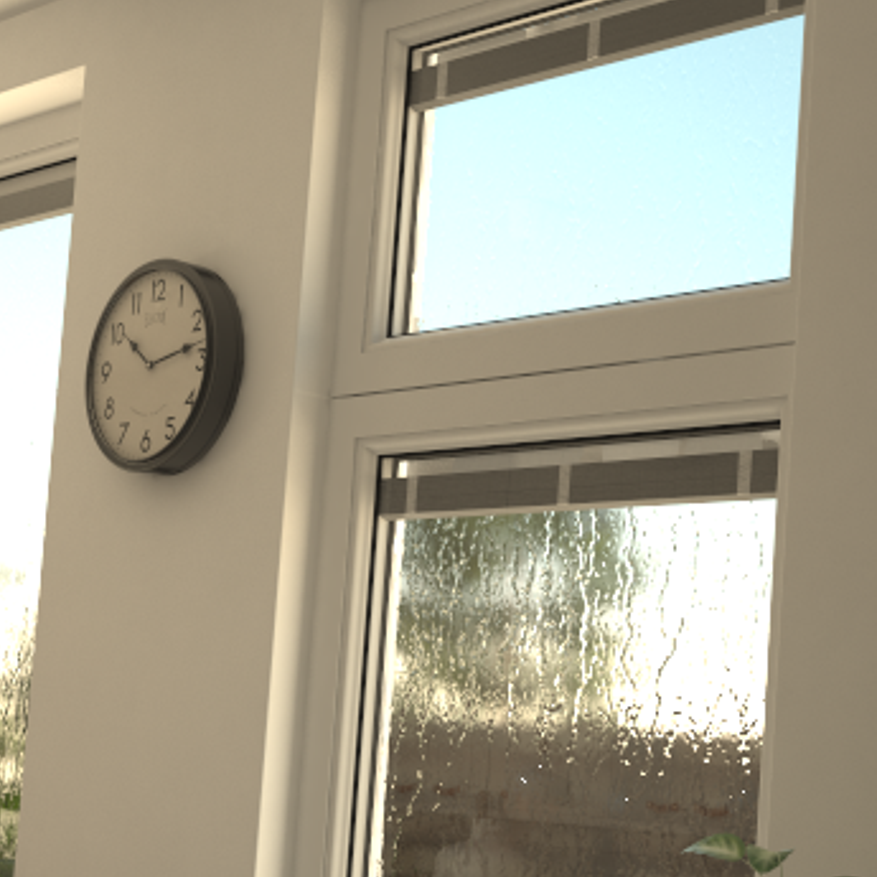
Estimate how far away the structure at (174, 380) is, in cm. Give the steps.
Edges: (164, 259), (164, 474)
Real size ≈ 37.1 cm
Size in the image = 474 - 259 = 215 px
Focal length ≈ 2250 px
Depth = focal length * real size / size in the image = 2250 * 37.1 / 215 = 388.3 cm
